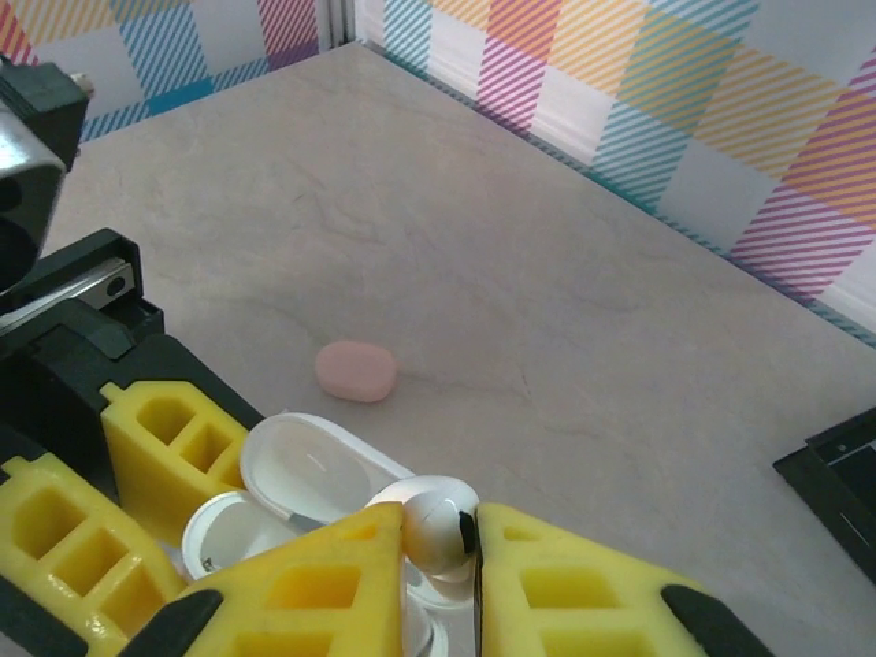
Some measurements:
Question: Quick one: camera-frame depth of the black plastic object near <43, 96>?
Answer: 8.8 cm.

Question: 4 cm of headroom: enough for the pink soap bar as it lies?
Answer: Yes.

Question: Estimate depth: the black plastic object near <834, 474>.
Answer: 35.0 cm.

